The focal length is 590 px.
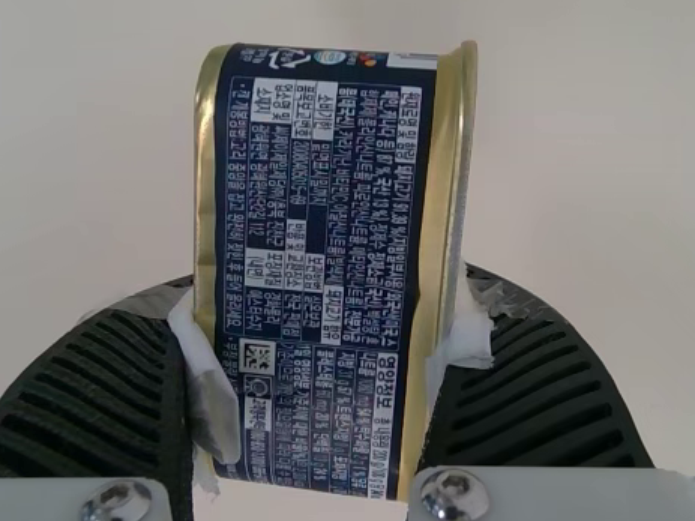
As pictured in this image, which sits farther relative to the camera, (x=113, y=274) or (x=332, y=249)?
(x=113, y=274)

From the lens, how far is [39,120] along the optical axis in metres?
0.29

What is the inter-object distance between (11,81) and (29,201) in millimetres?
57

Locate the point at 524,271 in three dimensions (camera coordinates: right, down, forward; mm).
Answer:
(91, 5, 300)

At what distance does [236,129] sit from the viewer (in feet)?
0.32

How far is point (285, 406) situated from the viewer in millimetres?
103

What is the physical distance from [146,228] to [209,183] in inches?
8.16

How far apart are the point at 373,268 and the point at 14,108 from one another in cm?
25.9

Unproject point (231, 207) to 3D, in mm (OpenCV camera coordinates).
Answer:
(-19, -9, 99)

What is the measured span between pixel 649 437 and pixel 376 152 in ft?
0.95

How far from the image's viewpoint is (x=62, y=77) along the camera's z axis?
28.5 centimetres

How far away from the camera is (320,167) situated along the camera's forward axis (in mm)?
96

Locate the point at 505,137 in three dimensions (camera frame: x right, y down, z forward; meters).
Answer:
(0.079, -0.062, 0.296)

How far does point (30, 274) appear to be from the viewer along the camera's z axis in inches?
11.46

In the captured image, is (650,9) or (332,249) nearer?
(332,249)

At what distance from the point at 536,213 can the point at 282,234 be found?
229 millimetres

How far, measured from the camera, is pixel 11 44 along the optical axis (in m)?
0.28

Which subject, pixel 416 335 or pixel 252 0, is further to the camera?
pixel 252 0

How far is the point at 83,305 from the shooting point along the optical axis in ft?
0.96

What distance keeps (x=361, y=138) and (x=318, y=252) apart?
2.0cm

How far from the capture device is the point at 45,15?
283 millimetres
